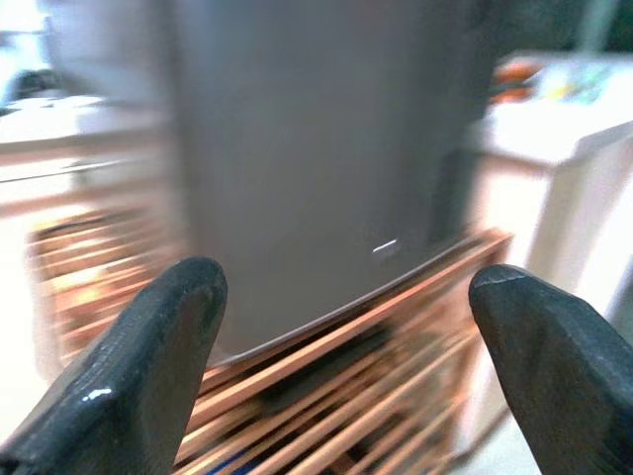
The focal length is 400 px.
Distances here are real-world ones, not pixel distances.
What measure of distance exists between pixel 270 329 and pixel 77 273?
278mm

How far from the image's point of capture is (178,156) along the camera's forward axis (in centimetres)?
25.4

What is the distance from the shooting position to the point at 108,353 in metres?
0.06

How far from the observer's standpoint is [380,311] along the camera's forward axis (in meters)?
0.42

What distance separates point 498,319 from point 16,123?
0.65 m

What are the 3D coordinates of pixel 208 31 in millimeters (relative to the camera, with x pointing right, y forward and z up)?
(-60, 216, 111)

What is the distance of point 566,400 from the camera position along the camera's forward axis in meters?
0.07

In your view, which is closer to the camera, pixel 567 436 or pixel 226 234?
pixel 567 436

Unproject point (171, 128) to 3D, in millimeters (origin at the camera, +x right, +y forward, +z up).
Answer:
(-92, 249, 68)

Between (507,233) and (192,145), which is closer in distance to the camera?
(192,145)

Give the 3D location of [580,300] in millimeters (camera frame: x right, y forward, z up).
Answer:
(49, 75, -12)

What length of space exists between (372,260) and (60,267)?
0.37m

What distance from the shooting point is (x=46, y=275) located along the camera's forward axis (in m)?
0.47

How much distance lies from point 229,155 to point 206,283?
17.6cm

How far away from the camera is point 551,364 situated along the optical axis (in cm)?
7.1

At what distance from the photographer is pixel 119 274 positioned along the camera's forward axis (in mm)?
465

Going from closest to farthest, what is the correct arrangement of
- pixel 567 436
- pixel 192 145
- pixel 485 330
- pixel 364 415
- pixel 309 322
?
pixel 567 436
pixel 485 330
pixel 192 145
pixel 309 322
pixel 364 415

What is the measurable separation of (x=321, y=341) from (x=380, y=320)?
0.08 m

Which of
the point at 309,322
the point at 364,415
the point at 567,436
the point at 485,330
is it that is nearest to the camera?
the point at 567,436

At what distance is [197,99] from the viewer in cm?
23.2

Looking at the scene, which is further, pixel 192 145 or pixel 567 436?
pixel 192 145

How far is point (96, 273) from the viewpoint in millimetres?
466
